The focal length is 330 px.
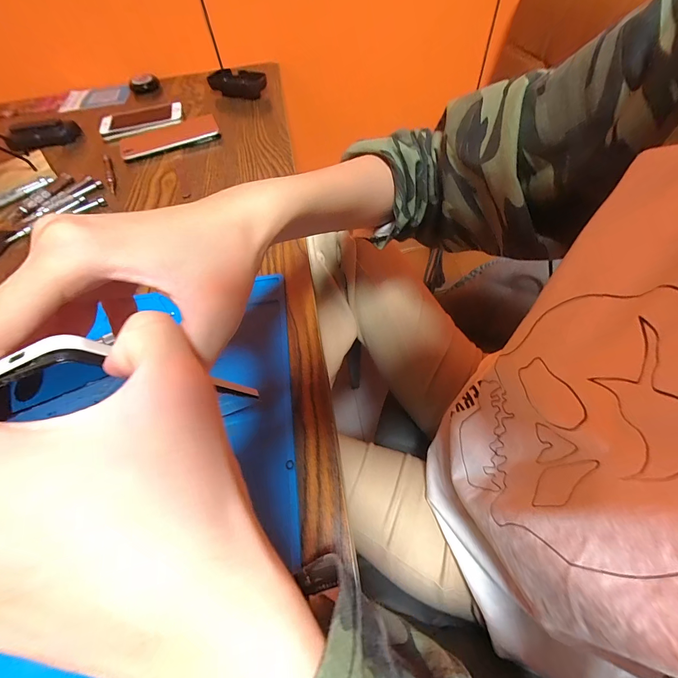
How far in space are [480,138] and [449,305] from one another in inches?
17.37

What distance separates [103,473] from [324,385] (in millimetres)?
195

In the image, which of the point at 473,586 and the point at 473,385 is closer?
the point at 473,586

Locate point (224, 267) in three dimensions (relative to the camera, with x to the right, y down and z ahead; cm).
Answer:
(-5.0, -3.1, 14.3)

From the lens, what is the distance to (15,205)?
45.4 centimetres

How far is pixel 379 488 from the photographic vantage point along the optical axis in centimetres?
43.3

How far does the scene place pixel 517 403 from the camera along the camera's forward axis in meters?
0.34

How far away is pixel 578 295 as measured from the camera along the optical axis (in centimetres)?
23.4

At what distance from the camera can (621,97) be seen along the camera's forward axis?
0.634 feet

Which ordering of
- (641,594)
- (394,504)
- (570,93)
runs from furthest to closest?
(394,504) → (570,93) → (641,594)

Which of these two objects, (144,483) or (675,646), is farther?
(675,646)

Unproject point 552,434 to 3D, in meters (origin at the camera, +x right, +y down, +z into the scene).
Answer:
(0.193, 0.086, 0.296)

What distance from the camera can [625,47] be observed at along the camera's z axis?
0.19 m

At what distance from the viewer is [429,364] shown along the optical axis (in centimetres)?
49.4

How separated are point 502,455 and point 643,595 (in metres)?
0.19

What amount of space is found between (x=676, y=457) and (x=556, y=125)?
0.22 metres

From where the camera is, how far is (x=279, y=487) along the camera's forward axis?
0.23m

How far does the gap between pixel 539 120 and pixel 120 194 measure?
1.604 feet

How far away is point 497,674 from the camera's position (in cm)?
34.6

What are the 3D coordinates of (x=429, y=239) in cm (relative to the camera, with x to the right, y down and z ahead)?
(10.1, -11.1, 36.6)

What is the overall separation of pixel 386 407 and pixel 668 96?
1.785 feet

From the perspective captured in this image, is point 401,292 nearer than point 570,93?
No

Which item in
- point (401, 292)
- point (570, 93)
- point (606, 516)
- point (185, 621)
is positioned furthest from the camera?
point (401, 292)
